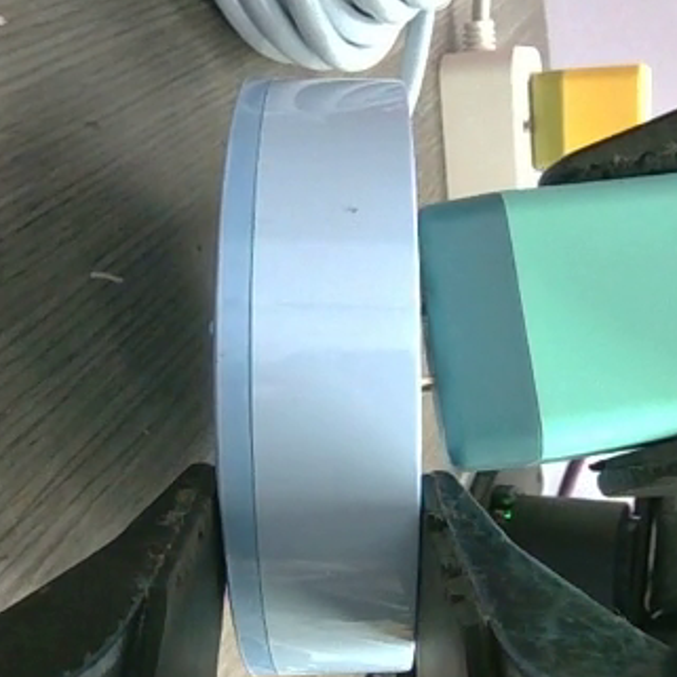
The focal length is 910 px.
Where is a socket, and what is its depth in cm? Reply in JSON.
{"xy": [484, 76], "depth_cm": 35.9}
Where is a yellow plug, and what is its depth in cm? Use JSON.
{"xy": [589, 102], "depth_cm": 36.6}
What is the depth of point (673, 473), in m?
0.134
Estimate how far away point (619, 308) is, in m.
0.133
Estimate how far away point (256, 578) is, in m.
0.127
